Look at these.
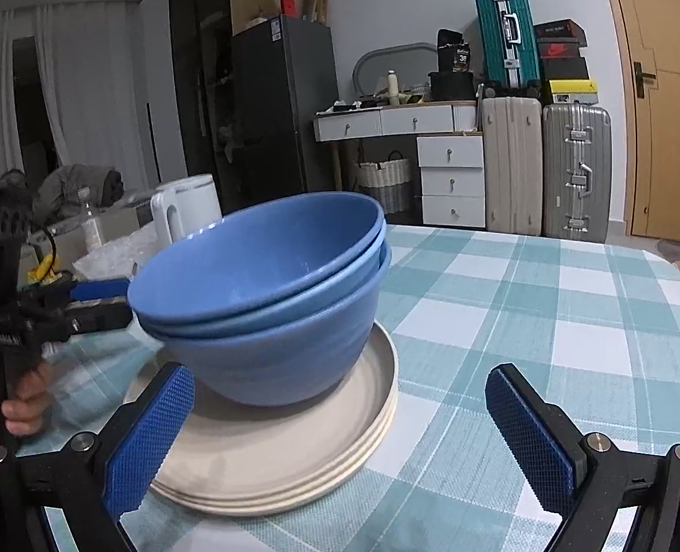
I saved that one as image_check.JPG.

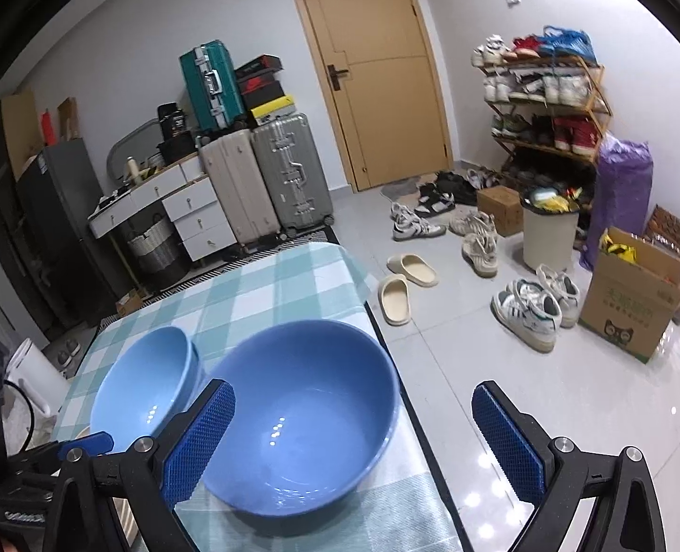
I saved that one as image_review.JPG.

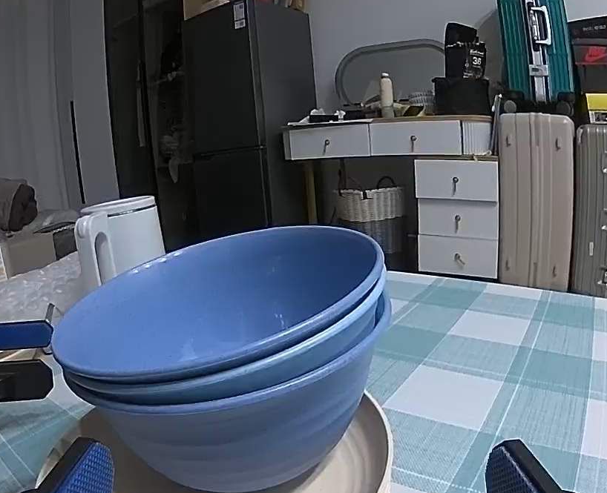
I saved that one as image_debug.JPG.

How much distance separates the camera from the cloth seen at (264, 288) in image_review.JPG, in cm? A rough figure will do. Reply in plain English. Its depth is about 56 cm.
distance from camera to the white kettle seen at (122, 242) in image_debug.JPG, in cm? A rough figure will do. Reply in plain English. It's about 75 cm away.
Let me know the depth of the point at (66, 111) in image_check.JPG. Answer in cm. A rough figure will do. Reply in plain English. About 250 cm from the camera.
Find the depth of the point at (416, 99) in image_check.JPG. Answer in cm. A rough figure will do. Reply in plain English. Close to 186 cm.
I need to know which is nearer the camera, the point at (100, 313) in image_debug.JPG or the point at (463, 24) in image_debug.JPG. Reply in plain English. Should be the point at (100, 313) in image_debug.JPG.
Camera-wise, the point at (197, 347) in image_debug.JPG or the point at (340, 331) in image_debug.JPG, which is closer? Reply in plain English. Going with the point at (340, 331) in image_debug.JPG.
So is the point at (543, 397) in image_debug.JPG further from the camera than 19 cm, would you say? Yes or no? Yes.
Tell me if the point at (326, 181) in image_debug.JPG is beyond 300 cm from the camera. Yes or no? No.
